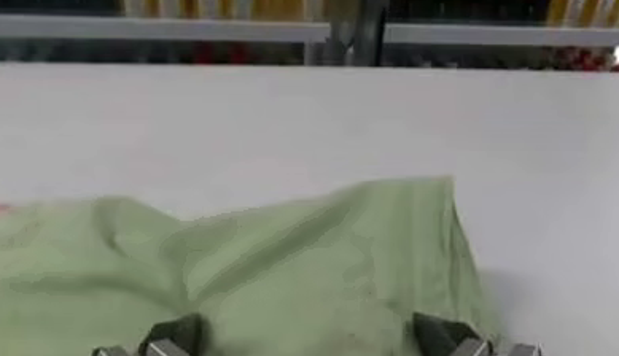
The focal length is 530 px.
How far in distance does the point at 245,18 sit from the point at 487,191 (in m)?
0.815

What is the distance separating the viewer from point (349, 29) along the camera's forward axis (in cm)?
106.9

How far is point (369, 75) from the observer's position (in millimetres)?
617

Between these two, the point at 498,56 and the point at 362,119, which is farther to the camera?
the point at 498,56

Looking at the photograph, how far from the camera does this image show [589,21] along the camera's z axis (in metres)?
1.274

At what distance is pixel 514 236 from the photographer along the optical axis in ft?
1.162

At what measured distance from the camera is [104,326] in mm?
228

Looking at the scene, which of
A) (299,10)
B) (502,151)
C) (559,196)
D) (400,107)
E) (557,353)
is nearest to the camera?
(557,353)

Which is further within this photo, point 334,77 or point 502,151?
point 334,77

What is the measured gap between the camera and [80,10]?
1025 millimetres

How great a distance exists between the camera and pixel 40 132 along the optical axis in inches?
16.59

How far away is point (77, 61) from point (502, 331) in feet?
4.045

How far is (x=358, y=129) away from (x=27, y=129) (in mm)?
284

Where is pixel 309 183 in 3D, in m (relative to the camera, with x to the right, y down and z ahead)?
(-0.001, 0.004, 0.391)

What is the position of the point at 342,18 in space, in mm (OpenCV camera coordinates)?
(65, -320, 1077)

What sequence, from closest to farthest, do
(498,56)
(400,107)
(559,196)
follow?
(559,196)
(400,107)
(498,56)

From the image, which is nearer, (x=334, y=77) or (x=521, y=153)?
(x=521, y=153)

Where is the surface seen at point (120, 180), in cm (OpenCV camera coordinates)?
(-13.6, 0.2, 36.9)

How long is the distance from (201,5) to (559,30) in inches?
31.67

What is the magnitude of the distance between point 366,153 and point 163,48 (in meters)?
0.947

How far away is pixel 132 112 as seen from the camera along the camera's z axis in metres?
0.473

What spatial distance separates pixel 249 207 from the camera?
355mm

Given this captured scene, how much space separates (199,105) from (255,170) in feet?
0.433
